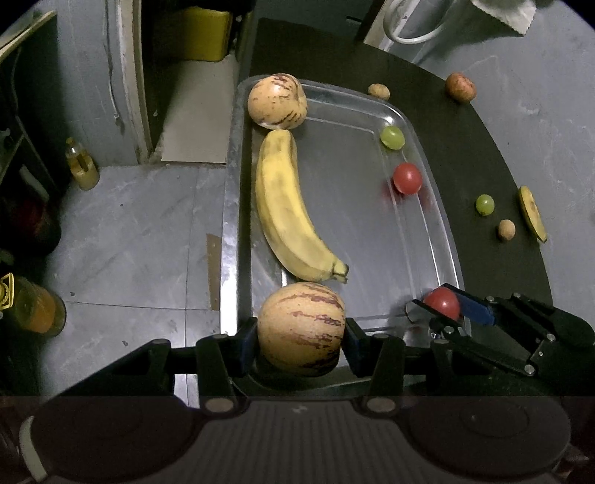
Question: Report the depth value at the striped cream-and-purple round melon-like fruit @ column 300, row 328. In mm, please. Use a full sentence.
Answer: The estimated depth of the striped cream-and-purple round melon-like fruit @ column 300, row 328 from the camera is 126 millimeters.

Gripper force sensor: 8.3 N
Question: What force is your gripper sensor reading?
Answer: 8.3 N

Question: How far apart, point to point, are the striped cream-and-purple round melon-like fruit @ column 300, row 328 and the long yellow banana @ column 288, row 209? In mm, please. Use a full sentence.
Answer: The actual distance between the striped cream-and-purple round melon-like fruit @ column 300, row 328 and the long yellow banana @ column 288, row 209 is close to 80 millimeters.

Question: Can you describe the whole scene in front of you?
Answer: I'm looking down at a metal tray on a dark table, with a banana, two striped round fruits and some small red and green round fruits on it. More small round items and a yellow piece lie on the table beside the tray, and one of the striped fruits is between my gripper's fingers. To the left is a grey tiled floor with bottles or jars, and a doorway is at the top.

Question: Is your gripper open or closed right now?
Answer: Partly open, around a round fruit

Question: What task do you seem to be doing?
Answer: I seem to be picking up or placing a striped round fruit on the metal tray.

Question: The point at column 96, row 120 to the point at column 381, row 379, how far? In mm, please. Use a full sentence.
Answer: Between the point at column 96, row 120 and the point at column 381, row 379, the distance is 1113 millimeters.

